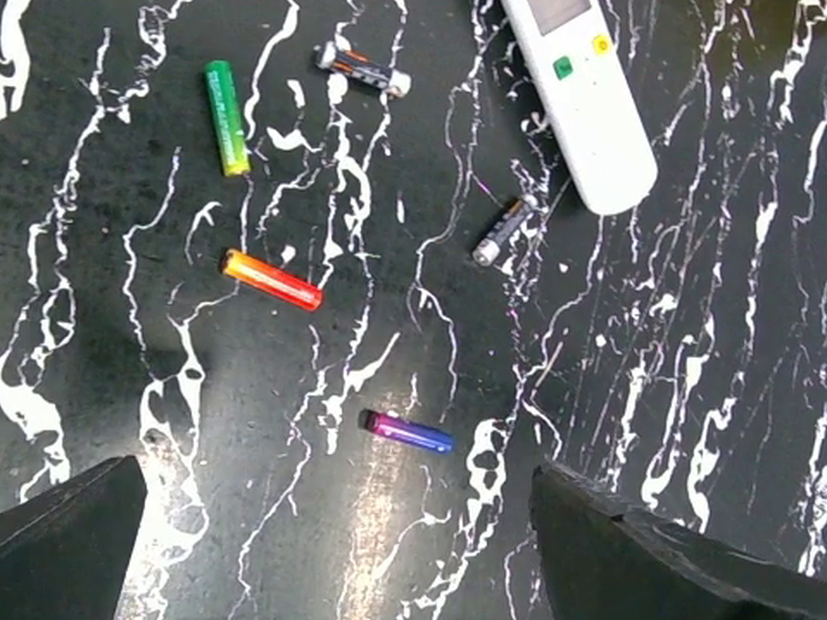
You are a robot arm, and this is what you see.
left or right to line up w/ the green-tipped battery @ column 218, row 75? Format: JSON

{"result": "left"}

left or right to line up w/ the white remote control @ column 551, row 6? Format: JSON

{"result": "right"}

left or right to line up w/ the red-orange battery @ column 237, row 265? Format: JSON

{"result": "left"}

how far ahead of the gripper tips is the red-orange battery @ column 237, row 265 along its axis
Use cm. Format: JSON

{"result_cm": 13.2}

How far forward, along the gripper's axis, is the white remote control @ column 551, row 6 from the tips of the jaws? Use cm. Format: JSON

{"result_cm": 25.5}

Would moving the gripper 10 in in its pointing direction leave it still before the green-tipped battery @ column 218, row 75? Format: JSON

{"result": false}

